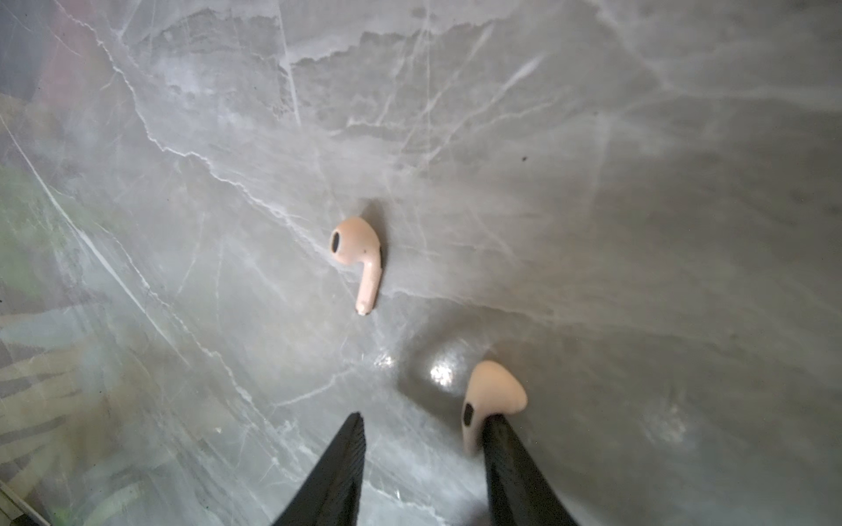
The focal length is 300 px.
In this image, the earbud at (355, 243) sits on the gripper's left.
The earbud at (355, 243) sits 10cm from the camera.
